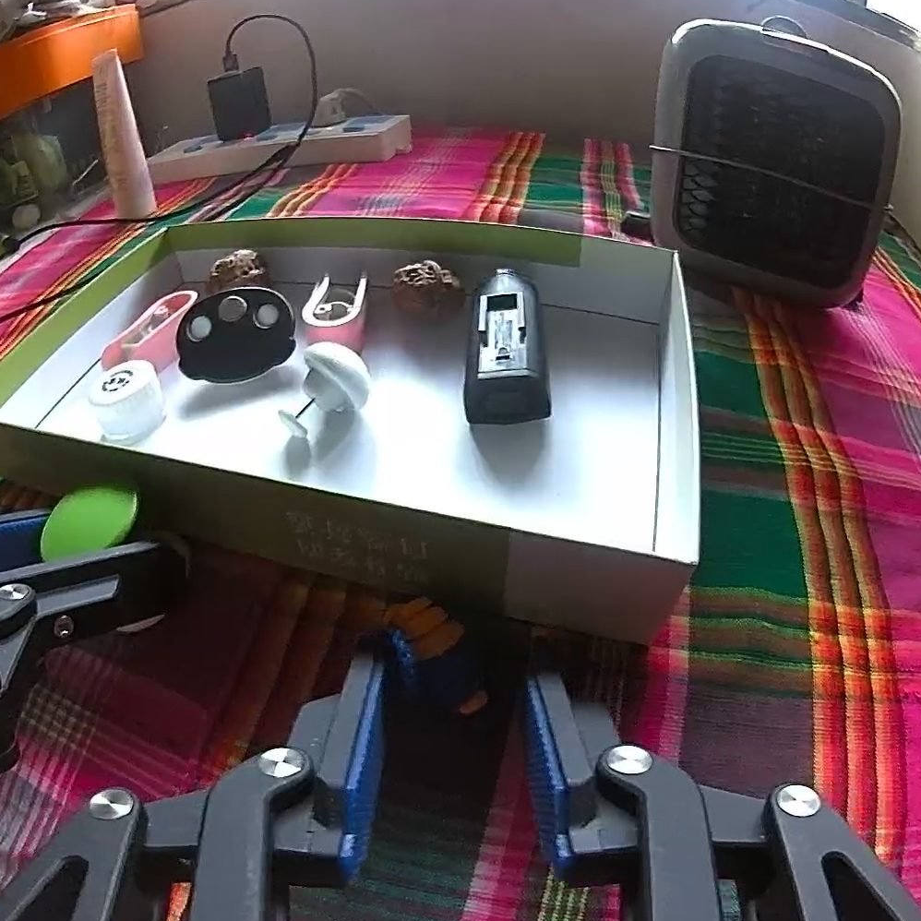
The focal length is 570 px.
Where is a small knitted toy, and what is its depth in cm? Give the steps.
Position in the image: (432, 660)
Edges: (418, 598), (441, 707)
Apparent size = √((441 − 418)² + (707 − 598)²) = 111 px
Actual size ≈ 2.4 cm
Distance from the camera = focal length × actual size / apparent size = 570 × 2.4 / 111 = 12.3 cm
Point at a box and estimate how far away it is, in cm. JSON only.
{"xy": [555, 506], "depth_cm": 15.6}
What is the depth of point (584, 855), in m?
0.065
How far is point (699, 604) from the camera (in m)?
0.135
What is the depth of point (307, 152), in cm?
38.1
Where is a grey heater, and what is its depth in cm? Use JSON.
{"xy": [775, 131], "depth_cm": 17.2}
